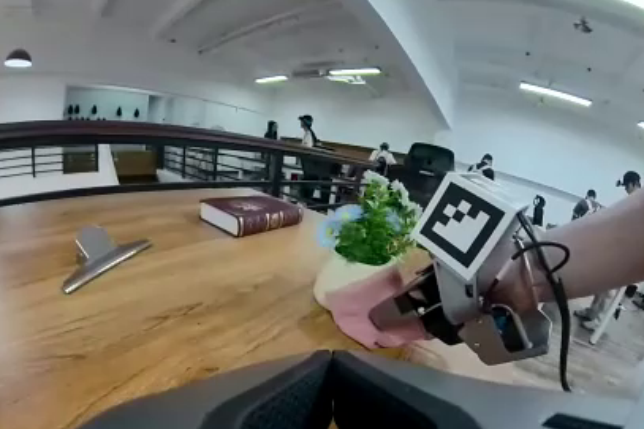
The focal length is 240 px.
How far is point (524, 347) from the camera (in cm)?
15.1
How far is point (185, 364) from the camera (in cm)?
17.9
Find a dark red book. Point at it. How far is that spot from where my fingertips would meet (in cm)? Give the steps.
Where the fingertips would meet: pixel (346, 343), depth ≈ 11.0 cm
Dark red book: pixel (252, 216), depth ≈ 50.0 cm
Forward = object depth - fingertip depth = 50.0 - 11.0 = 39.0 cm
Right of the fingertips ≈ -17.6 cm
Down from the fingertips ≈ -9.3 cm
Total distance = sqrt(forward^2 + right^2 + down^2) = sqrt(39.0^2 + (-17.6)^2 + (-9.3)^2) = 43.8 cm
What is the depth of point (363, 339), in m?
0.26
